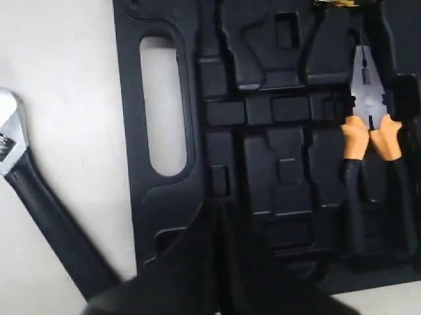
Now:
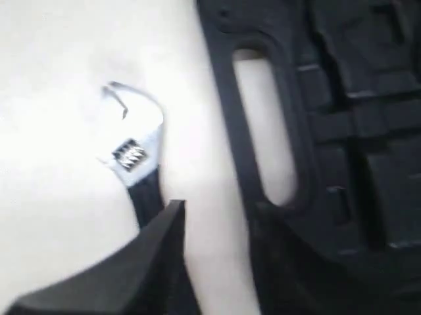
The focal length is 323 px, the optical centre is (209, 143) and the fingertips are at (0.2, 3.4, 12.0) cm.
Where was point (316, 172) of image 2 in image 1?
[202, 150]
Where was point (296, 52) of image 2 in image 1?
[199, 45]
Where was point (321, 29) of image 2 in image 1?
[224, 26]
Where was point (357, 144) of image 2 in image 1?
[240, 129]
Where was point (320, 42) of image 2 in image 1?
[222, 39]
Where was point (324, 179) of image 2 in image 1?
[210, 158]
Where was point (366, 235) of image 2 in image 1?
[237, 206]
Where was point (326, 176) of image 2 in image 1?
[212, 155]
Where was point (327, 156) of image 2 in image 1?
[215, 138]
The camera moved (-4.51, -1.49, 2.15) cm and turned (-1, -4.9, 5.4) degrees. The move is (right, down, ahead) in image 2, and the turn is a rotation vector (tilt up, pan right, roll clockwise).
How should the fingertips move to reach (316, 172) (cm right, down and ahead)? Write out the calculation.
Match in image 1: (202, 150)
Lens distortion: small
Without the rotation = (202, 150) rotated by (1, 4.9, -5.4) degrees = (230, 144)
Disparity in x = 230 − 316 = -86 px
Pixels from centre = 230 − 209 = 21 px
Depth = (focal length × move right − pixels from centre × move ahead) / disparity = (323 × (-4.51) − 21 × 2.15) / (-86) = (-1456.73 − 45.15) / (-86) = -1501.88 / (-86) = 17.5 cm
Right of the camera = (x − centre x) × depth / focal length = (316 − 209) × 17.5 / 323 = 5.8 cm
Down from the camera = (y − centre y) × depth / focal length = (172 − 143) × 17.5 / 323 = 1.6 cm
Offset = (right, down, depth) − fingertips = (5.8, 1.6, 17.5) − (0.2, 3.4, 12.0) = (5.6, -1.8, 5.5) cm
Between the fingers? no
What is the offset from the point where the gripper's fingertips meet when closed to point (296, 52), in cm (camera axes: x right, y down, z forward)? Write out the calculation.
Match in image 1: (199, 45)
Lens distortion: small
Without the rotation = (199, 45) rotated by (1, 4.9, -5.4) degrees = (217, 39)
Disparity in x = 217 − 296 = -79 px
Pixels from centre = 217 − 209 = 8 px
Depth = (focal length × move right − pixels from centre × move ahead) / disparity = (323 × (-4.51) − 8 × 2.15) / (-79) = (-1456.73 − 17.2) / (-79) = -1473.93 / (-79) = 18.7 cm
Right of the camera = (x − centre x) × depth / focal length = (296 − 209) × 18.7 / 323 = 5.0 cm
Down from the camera = (y − centre y) × depth / focal length = (52 − 143) × 18.7 / 323 = -5.3 cm
Offset = (right, down, depth) − fingertips = (5.0, -5.3, 18.7) − (0.2, 3.4, 12.0) = (4.8, -8.7, 6.7) cm
Between the fingers? no
